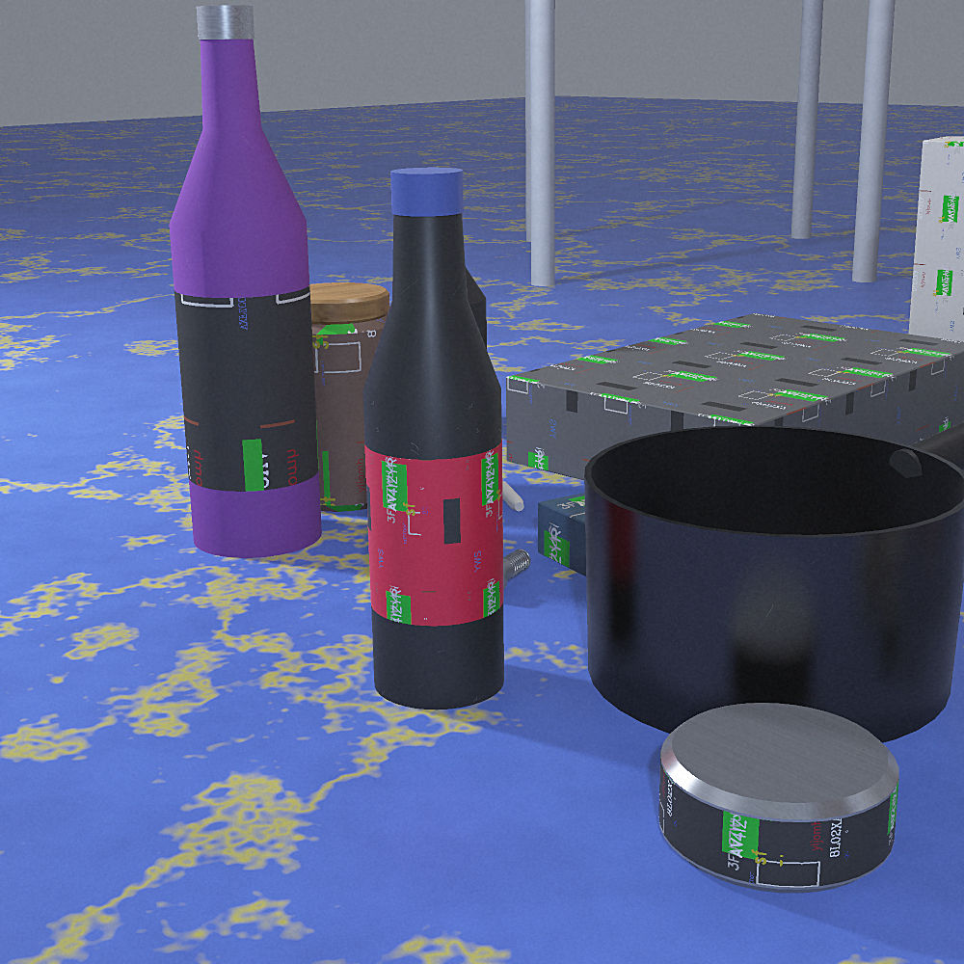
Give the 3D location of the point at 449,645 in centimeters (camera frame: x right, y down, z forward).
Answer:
(-1.4, 7.1, 63.2)

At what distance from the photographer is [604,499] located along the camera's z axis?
618mm

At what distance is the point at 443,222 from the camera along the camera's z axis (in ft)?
1.950

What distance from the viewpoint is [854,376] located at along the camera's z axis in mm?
978

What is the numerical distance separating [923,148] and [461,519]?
63.3 centimetres

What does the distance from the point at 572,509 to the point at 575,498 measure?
0.019 m

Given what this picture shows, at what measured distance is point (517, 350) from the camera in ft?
4.477

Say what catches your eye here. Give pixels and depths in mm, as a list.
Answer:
- plug (512, 497): 904 mm
- pot (776, 593): 576 mm

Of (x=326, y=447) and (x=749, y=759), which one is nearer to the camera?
(x=749, y=759)

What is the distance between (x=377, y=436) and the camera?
2.015 ft

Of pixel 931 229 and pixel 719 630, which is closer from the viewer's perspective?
pixel 719 630

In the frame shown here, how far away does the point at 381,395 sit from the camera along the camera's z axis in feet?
1.995

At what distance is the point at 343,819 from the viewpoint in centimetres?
55.1

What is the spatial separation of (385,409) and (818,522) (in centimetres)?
24.8

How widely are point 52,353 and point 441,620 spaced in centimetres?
86.8

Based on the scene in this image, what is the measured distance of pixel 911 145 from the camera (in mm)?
3692

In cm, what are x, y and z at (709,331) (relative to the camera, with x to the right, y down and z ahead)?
(17.7, -11.8, 113.3)

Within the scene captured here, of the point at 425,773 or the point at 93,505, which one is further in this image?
the point at 93,505
